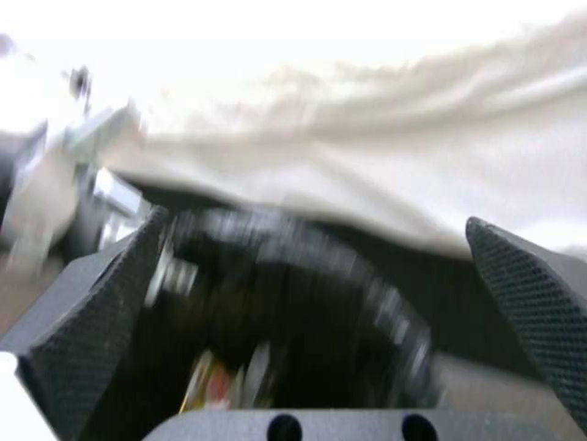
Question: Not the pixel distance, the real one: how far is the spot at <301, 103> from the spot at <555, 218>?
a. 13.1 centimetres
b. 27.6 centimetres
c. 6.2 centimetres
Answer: b

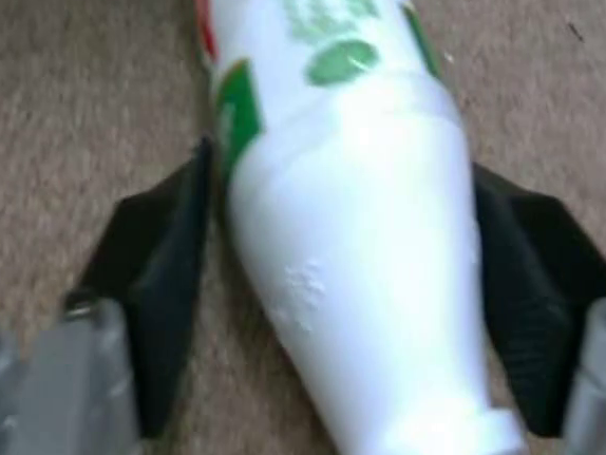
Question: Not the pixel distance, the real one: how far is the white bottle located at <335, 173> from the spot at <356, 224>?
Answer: 0.8 centimetres.

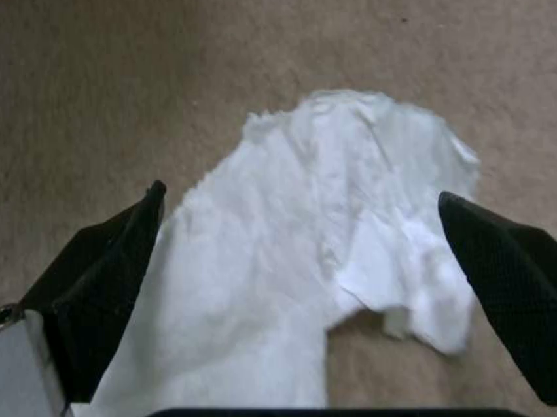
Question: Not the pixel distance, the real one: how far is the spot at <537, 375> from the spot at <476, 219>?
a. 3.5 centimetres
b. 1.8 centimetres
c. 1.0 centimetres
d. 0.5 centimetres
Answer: a

